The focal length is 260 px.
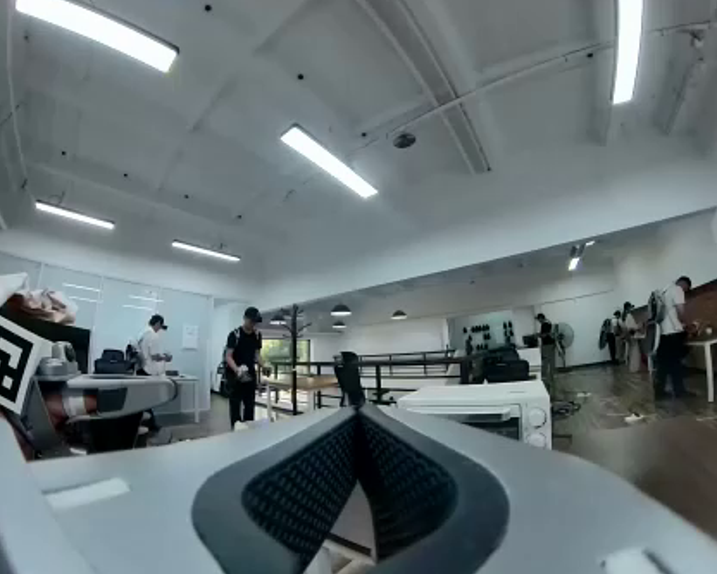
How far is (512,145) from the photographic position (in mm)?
2708

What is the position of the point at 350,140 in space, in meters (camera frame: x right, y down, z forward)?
(-0.102, -1.796, 2.911)

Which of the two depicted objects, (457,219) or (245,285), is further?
(245,285)

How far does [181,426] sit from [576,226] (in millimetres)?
6148

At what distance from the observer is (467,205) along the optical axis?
3.224 metres

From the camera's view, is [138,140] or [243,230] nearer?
[138,140]

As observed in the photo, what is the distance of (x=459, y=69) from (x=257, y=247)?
5.104 m

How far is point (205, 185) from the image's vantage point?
360.0 centimetres

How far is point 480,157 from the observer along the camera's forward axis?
285.8cm

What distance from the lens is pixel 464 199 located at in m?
3.264

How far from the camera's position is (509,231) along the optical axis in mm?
2839

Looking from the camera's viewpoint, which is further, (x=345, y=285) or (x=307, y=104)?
(x=345, y=285)

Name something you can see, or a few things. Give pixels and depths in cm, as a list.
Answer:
- toaster oven [492,407]: 59.1 cm

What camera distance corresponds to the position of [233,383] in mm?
3208

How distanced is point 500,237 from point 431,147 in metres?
1.428

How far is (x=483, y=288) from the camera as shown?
5056mm

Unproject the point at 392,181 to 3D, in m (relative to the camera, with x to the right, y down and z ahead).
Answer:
(0.503, -1.585, 3.706)

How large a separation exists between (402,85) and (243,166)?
7.757ft
